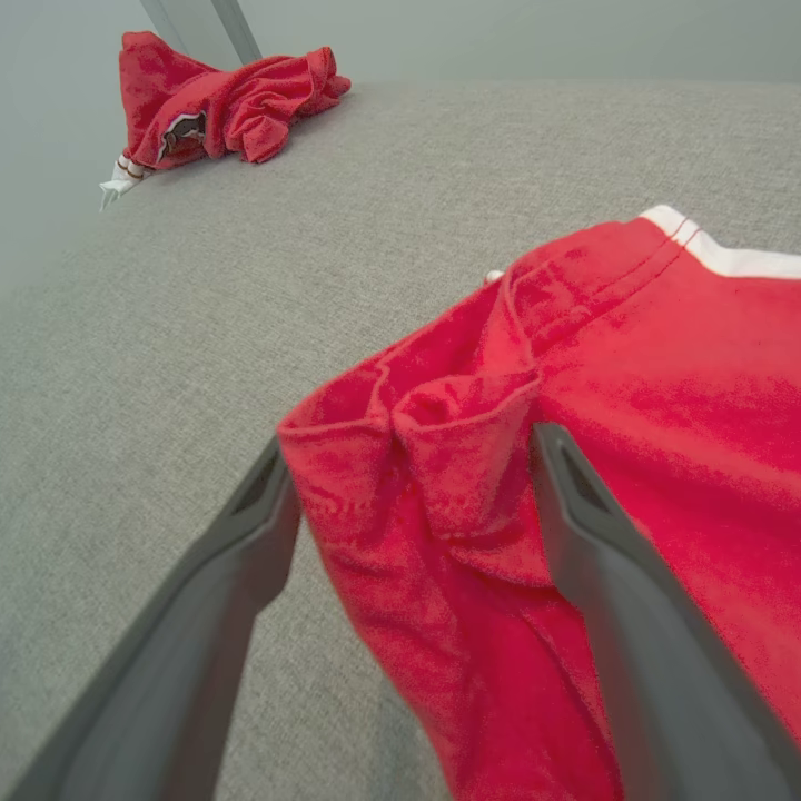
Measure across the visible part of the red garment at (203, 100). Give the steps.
Real size ≈ 15.8 cm
Endpoints: (122, 100), (338, 100)
Size in the image = 338 − 122 = 216 px
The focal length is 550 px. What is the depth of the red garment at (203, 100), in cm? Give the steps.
Distance from the camera = focal length × real size / size in the image = 550 × 15.8 / 216 = 40.2 cm
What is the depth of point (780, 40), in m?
0.490
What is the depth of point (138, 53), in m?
0.380
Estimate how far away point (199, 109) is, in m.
0.386
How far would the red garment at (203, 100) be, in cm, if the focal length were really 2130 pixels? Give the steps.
Distance from the camera = focal length × real size / size in the image = 2130 × 15.8 / 216 = 155.8 cm
